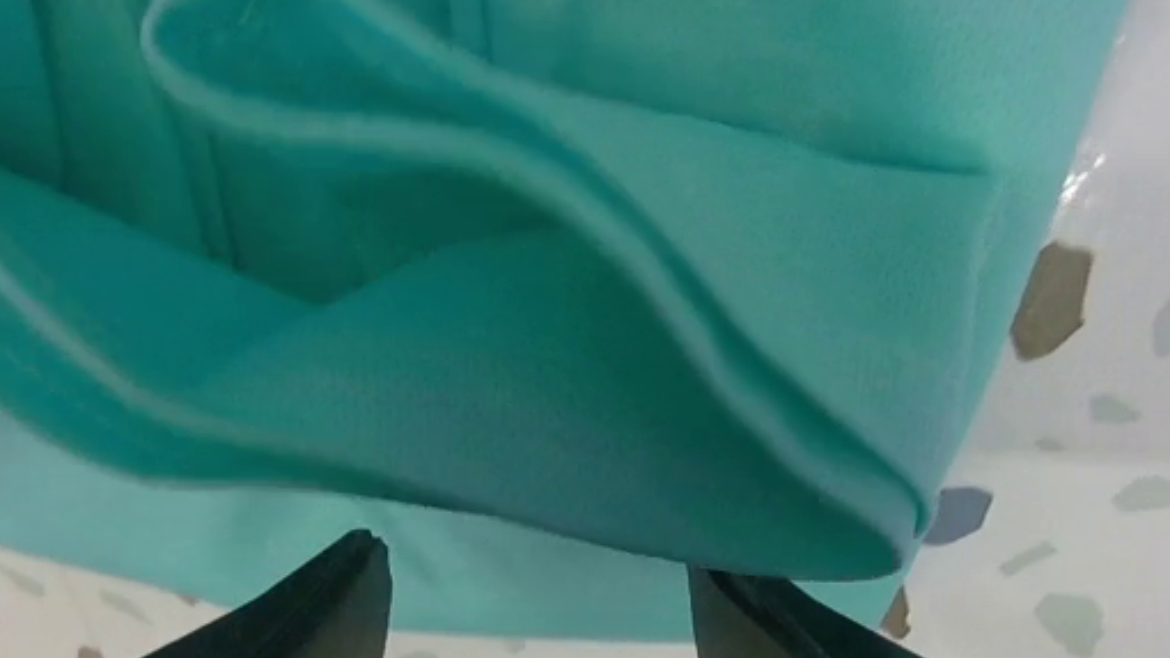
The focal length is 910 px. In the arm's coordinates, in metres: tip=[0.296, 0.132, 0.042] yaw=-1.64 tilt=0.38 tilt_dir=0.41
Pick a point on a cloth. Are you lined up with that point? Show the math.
Cloth: pixel (154, 251)
Where the gripper would land: (565, 453)
Gap right in the picture: about -0.062 m
Gap up in the picture: about 0.045 m
Picture right, in the arm's axes = (cos(yaw), sin(yaw)) = (cos(-1.64), sin(-1.64)) = (-0.069, -0.998)
Picture up, in the arm's axes = (-sin(yaw), cos(yaw)) = (0.998, -0.069)
Move = gap right * picture right + gap up * picture up = -0.062 * (-0.069, -0.998) + 0.045 * (0.998, -0.069) = (0.049, 0.059) m
Goal = tip + move = (0.296, 0.132) + (0.049, 0.059) = (0.345, 0.191) m
Distance to move = sqrt(0.049^2 + 0.059^2) = 0.077 m
Lined up (within 0.02 m)? 0.077 >= 0.02, so no
